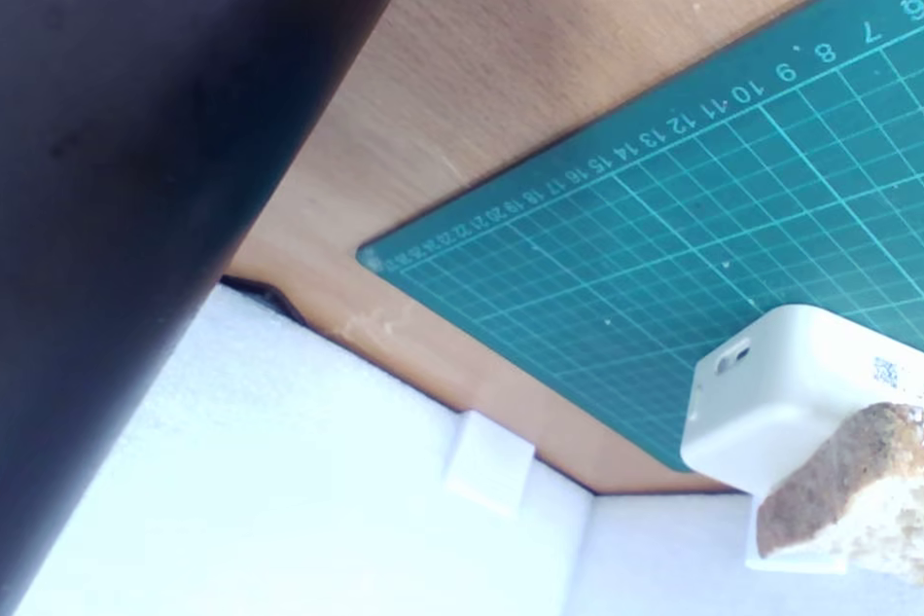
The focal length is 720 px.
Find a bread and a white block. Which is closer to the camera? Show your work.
Bread: pixel (825, 516), depth ~ 32.2 cm
White block: pixel (491, 457), depth ~ 62.4 cm
Comparison: 32.2 < 62.4
Closer to the camera: bread
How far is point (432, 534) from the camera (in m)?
0.581
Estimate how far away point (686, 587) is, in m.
0.584
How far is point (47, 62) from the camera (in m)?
0.114
